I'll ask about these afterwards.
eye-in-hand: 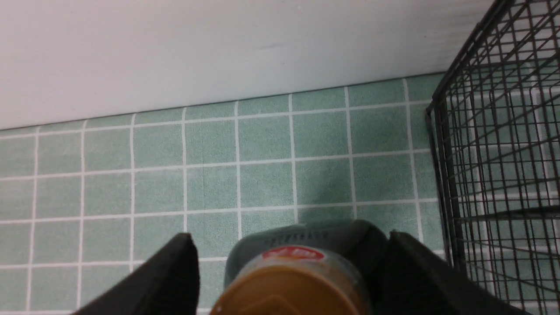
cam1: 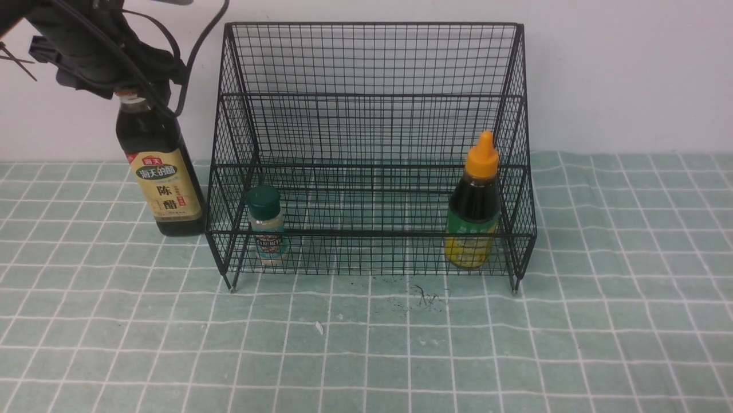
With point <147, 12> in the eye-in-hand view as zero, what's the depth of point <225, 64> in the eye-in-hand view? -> about 70 mm
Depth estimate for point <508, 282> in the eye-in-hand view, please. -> about 297 mm
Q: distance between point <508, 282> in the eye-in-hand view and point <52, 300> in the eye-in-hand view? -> about 380 mm
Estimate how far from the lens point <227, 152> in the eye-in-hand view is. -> about 353 mm
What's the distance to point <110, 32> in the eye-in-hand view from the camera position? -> about 234 mm
